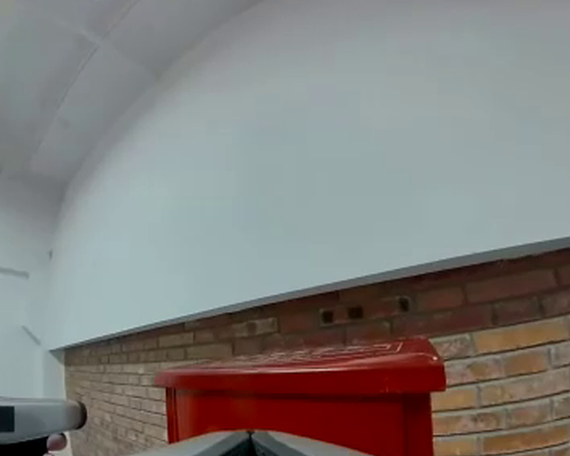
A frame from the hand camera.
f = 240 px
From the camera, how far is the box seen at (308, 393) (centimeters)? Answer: Roughly 17.8 centimeters from the viewpoint.
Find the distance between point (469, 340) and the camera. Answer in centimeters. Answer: The depth is 44.6 centimeters.
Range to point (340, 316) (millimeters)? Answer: Roughly 597 millimeters.
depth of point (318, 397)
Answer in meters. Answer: Roughly 0.175 meters from the viewpoint.
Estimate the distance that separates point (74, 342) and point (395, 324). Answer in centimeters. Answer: roughly 174.8 centimeters
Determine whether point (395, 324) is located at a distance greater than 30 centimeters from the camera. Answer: Yes.
